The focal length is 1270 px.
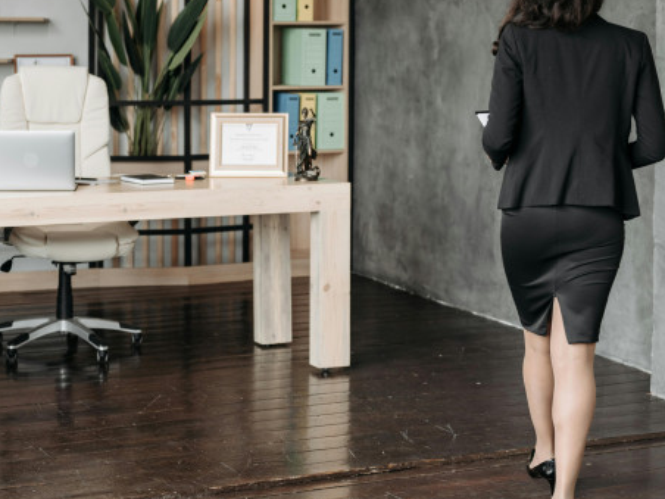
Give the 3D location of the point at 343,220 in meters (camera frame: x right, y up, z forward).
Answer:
(0.04, 0.11, 4.94)

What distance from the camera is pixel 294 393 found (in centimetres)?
466

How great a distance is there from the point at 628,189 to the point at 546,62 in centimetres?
38

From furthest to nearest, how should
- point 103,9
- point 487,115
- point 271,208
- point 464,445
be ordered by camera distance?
1. point 103,9
2. point 271,208
3. point 464,445
4. point 487,115

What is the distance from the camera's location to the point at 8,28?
6.62 m

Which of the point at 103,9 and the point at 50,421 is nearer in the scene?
the point at 50,421

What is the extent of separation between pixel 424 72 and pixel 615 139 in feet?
11.5

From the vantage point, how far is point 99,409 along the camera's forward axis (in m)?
4.39

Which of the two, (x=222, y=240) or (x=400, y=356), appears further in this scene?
(x=222, y=240)

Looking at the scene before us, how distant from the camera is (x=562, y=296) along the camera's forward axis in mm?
3220

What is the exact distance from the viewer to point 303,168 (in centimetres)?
507

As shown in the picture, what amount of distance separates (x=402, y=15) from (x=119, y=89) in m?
1.56

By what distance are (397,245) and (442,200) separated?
1.86 feet

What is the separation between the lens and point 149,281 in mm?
6772

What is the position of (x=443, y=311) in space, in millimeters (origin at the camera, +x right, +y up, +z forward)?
(547, -304, 6284)

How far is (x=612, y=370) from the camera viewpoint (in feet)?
16.7

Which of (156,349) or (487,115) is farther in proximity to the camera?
(156,349)

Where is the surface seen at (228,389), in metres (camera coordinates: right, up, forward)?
(-0.38, -0.52, 4.70)

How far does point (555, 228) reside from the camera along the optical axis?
3161mm

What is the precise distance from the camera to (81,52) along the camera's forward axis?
6.76m

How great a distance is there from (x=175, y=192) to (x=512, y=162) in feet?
5.73

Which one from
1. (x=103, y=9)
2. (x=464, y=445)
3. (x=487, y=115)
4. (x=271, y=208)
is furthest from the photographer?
(x=103, y=9)

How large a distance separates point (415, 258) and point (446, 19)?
1.28 meters
